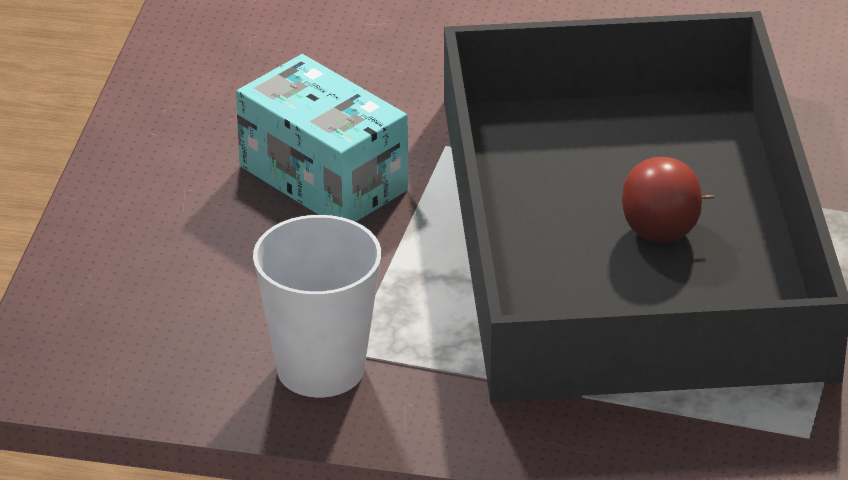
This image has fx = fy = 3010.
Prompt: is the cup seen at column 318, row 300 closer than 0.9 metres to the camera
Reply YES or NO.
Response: NO

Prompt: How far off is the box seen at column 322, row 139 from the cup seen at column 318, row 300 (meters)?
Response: 0.2

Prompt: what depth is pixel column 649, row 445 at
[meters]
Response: 2.2

